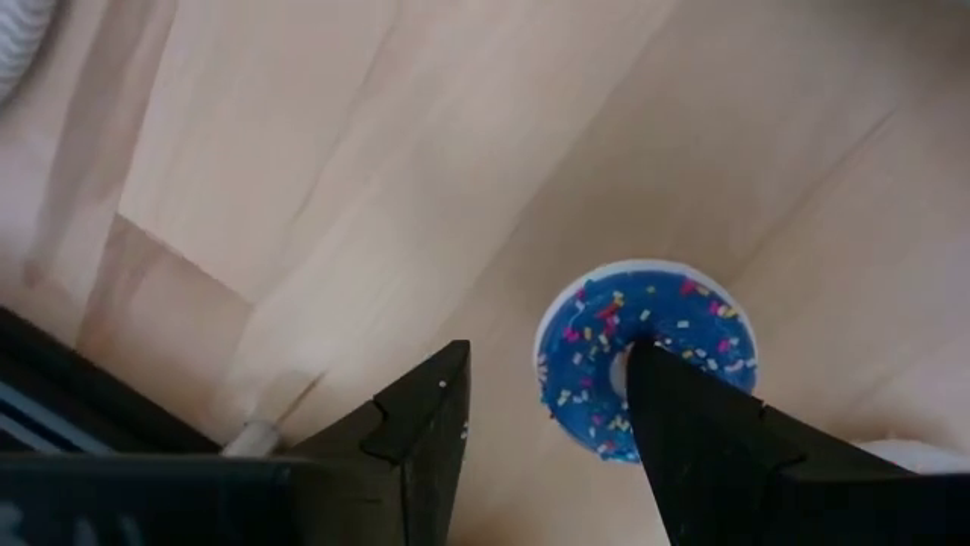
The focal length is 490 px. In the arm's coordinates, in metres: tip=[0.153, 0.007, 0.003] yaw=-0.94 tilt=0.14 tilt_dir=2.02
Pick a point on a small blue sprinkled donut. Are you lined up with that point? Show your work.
Small blue sprinkled donut: pixel (578, 358)
Going straight down, the gripper lands at: (535, 356)
Offset right in the picture: about 0.009 m
Offset up in the picture: about 0.001 m
Picture right, in the arm's axes = (cos(yaw), sin(yaw)) = (cos(-0.94), sin(-0.94)) = (0.590, -0.808)
Picture up, in the arm's axes = (-sin(yaw), cos(yaw)) = (0.808, 0.590)
Move = offset right * picture right + offset up * picture up = 0.009 * (0.590, -0.808) + 0.001 * (0.808, 0.590) = (0.006, -0.007) m
New position = tip + move = (0.153, 0.007) + (0.006, -0.007) = (0.159, 0.000) m
Distance to move = sqrt(0.006^2 + (-0.007)^2) = 0.009 m
Lined up (within 0.02 m)? 0.009 < 0.02, so yes
